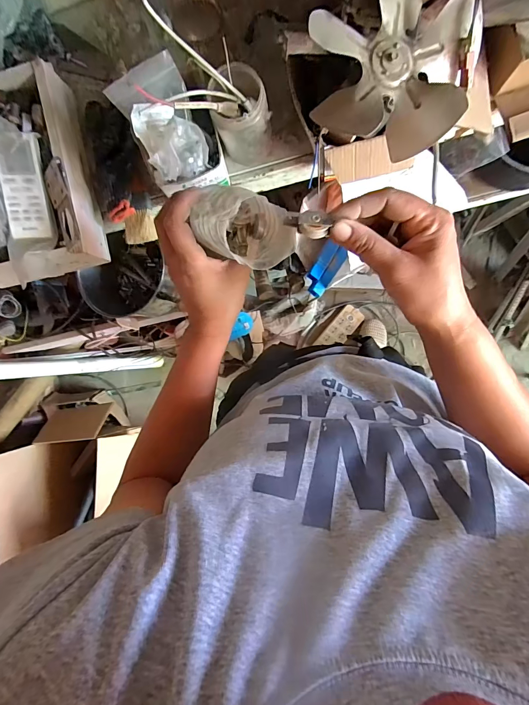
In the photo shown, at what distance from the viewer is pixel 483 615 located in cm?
15.8

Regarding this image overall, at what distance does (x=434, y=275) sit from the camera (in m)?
0.26

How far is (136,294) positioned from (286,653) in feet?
2.58

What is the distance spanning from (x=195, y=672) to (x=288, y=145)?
1.699 ft

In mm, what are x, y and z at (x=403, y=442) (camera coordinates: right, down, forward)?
(100, 65, 250)

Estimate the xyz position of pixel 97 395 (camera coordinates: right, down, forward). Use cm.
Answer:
(-66.4, 17.0, 137.5)

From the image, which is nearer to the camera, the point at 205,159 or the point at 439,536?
the point at 439,536

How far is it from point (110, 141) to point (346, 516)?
0.52m

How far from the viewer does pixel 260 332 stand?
49.95 inches

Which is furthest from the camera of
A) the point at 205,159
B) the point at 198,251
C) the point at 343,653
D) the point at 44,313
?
the point at 44,313

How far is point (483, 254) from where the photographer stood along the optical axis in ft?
4.19

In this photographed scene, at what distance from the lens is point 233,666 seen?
0.458ft

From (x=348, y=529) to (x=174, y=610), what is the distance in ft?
0.32

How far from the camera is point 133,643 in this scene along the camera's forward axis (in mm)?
146

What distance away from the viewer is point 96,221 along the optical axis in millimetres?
473

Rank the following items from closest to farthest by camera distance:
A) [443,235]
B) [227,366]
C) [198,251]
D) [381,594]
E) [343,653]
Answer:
[343,653], [381,594], [443,235], [198,251], [227,366]

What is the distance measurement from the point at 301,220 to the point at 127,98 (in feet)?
0.84

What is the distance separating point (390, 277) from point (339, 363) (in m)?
0.14

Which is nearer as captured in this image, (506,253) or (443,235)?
(443,235)

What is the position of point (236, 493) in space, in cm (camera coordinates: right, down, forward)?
(-1.7, 8.6, 21.3)

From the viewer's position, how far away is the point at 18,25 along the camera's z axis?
0.43m

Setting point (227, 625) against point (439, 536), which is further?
point (439, 536)

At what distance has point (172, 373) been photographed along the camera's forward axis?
1.284ft
